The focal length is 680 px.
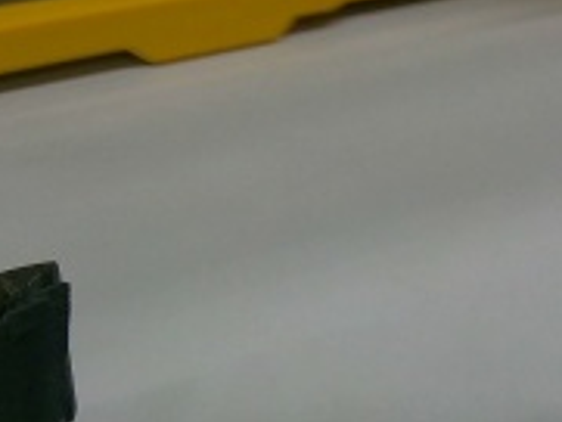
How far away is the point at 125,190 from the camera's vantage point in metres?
0.20

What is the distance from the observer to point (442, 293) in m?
0.17

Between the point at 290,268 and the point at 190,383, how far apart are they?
0.138ft

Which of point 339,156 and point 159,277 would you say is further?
point 339,156

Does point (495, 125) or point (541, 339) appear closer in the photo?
point (541, 339)

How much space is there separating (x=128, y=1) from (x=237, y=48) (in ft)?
0.14

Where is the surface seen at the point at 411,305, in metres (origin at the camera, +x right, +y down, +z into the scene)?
(0.033, 0.024, 0.166)

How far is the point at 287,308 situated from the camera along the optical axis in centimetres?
16.6

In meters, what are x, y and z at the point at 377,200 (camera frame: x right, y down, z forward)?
(0.028, -0.003, 0.197)

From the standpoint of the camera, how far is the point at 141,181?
20.6 cm

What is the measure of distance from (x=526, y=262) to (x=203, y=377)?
0.09 m

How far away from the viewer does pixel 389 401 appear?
0.14 m

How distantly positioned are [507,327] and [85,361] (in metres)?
0.10

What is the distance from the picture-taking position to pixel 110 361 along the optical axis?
0.16 m

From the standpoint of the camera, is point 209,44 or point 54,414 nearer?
point 54,414

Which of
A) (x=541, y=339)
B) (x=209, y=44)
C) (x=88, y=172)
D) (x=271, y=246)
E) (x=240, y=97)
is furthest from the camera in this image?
(x=209, y=44)

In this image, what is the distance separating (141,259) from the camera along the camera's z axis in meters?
0.18

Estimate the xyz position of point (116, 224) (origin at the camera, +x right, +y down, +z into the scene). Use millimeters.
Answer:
(-45, 4, 192)

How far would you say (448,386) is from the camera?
5.79 inches

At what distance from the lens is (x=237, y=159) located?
0.21 meters

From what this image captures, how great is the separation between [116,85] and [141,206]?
6.9 cm

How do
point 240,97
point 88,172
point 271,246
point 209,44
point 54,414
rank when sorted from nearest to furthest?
point 54,414 → point 271,246 → point 88,172 → point 240,97 → point 209,44

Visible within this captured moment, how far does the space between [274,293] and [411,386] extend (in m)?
0.04
